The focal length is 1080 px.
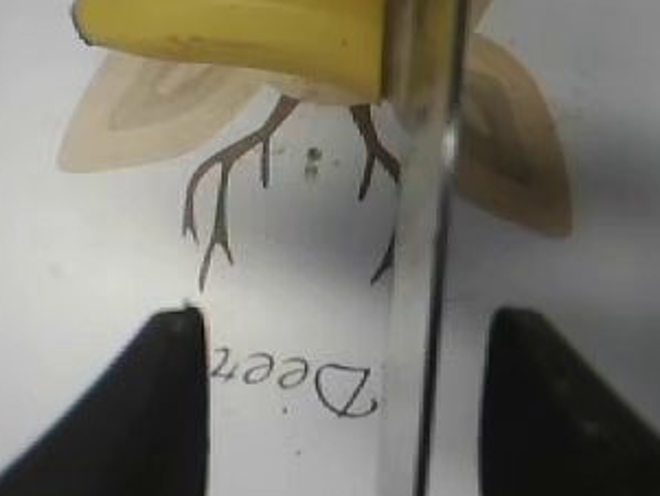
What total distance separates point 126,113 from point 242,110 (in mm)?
31

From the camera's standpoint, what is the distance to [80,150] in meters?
0.289

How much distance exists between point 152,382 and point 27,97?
20.5 cm

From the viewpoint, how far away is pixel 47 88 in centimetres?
28.7

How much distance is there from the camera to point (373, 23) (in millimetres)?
255

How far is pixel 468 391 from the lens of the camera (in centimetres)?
29.3

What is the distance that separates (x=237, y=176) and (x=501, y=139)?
0.233 ft

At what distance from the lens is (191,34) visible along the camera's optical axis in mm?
260

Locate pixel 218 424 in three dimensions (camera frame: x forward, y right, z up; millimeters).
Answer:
(295, -30, -46)

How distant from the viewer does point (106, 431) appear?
9.3 centimetres

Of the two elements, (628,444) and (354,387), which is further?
(354,387)

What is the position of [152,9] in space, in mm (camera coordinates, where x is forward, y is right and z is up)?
(259, -44, 58)

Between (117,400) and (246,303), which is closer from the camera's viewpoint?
(117,400)

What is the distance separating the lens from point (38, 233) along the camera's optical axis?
0.955ft

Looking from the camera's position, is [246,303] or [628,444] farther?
[246,303]

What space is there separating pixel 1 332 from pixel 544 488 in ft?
0.736

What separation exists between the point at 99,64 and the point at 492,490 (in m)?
0.200

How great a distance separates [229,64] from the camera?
270mm

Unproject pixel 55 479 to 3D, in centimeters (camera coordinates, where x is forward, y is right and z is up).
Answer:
(8.6, -2.1, -1.8)

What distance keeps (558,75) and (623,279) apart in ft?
0.185

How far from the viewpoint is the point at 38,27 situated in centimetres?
28.6
